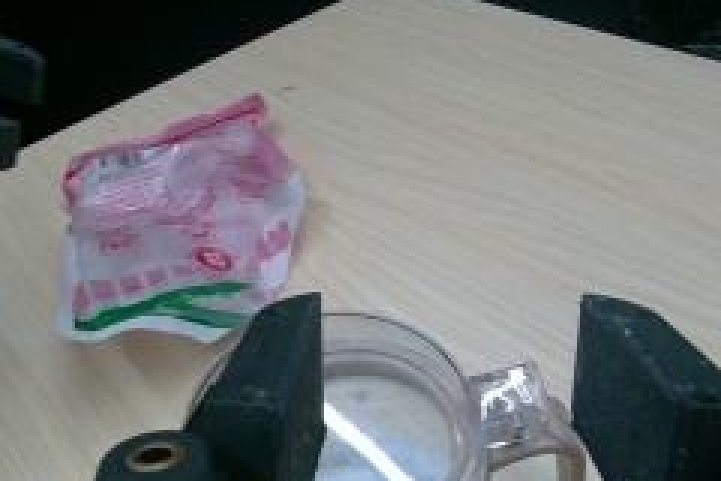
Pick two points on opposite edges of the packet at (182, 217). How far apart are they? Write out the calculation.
Physical size ≈ 13.3 cm
Edges: (72, 215), (298, 220)
Size in pixels = √((298 - 72)² + (220 - 215)²) = 226 px
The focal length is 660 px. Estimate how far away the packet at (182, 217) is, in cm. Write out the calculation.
Depth = focal length · physical size / size in pixels = 660 · 13.3 / 226 = 38.8 cm
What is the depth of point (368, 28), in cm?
60.4
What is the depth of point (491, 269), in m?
0.354
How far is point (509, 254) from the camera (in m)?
0.361
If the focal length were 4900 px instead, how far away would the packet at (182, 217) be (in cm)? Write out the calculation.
Depth = focal length · physical size / size in pixels = 4900 · 13.3 / 226 = 288.4 cm
